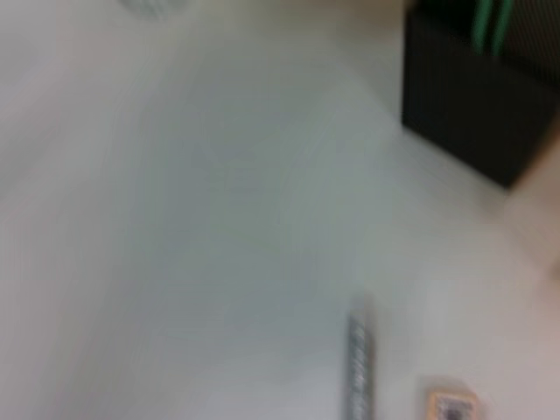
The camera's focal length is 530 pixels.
Between the surface at x=418, y=195 and the surface at x=533, y=116, the distance is 8.9 cm.
Between the surface at x=388, y=339 and the surface at x=7, y=154, the distance is 27.7 cm.
Between the surface at x=401, y=177 and the surface at x=29, y=203, the distance is 23.5 cm.
Given the surface at x=401, y=177 and the surface at x=7, y=154, the farther one from the lens is the surface at x=7, y=154.
